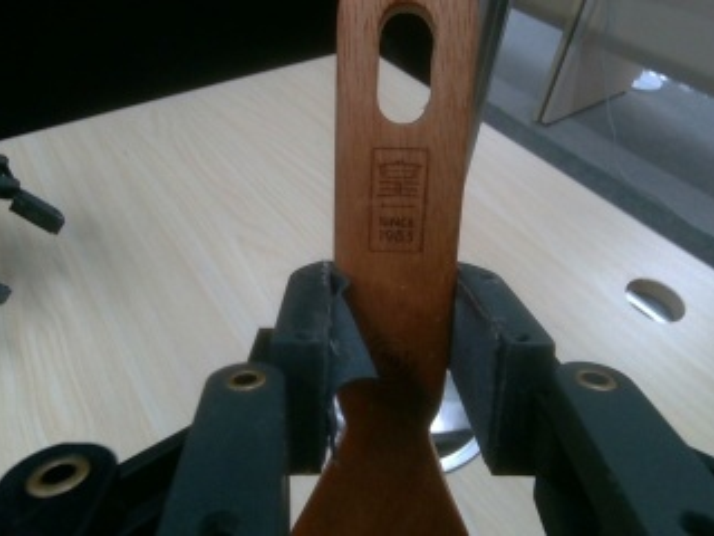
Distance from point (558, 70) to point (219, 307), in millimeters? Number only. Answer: 1889
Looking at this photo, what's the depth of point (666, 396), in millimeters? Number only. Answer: 373
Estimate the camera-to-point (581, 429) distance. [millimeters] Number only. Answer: 61
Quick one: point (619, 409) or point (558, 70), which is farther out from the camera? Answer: point (558, 70)
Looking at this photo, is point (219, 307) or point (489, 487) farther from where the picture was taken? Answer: point (219, 307)
